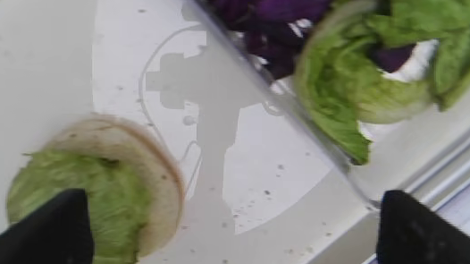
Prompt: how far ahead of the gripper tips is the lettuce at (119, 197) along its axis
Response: Approximately 9.5 centimetres.

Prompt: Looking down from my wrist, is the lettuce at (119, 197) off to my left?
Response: Yes.

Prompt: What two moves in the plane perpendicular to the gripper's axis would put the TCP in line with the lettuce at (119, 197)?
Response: Left 6.0 centimetres; down 5.5 centimetres.

